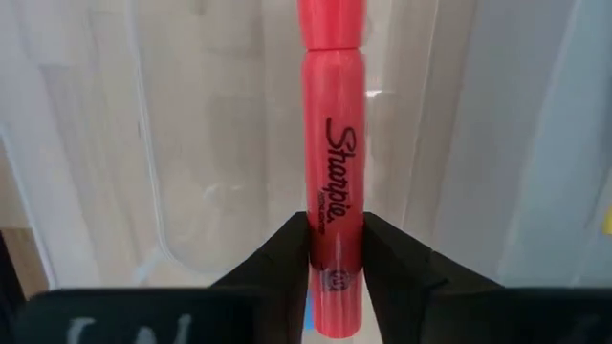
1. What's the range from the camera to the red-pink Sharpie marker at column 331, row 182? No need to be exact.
From the viewpoint of this photo, the red-pink Sharpie marker at column 331, row 182 is 9 centimetres away.
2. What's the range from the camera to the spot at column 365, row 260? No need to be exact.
From the viewpoint of this photo, the spot at column 365, row 260 is 9 centimetres away.
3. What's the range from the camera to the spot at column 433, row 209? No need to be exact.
From the viewpoint of this photo, the spot at column 433, row 209 is 15 centimetres away.
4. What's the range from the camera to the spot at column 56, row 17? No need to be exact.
From the viewpoint of this photo, the spot at column 56, row 17 is 12 centimetres away.
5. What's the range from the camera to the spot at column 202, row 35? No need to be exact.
From the viewpoint of this photo, the spot at column 202, row 35 is 12 centimetres away.
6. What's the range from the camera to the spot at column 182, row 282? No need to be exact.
From the viewpoint of this photo, the spot at column 182, row 282 is 16 centimetres away.
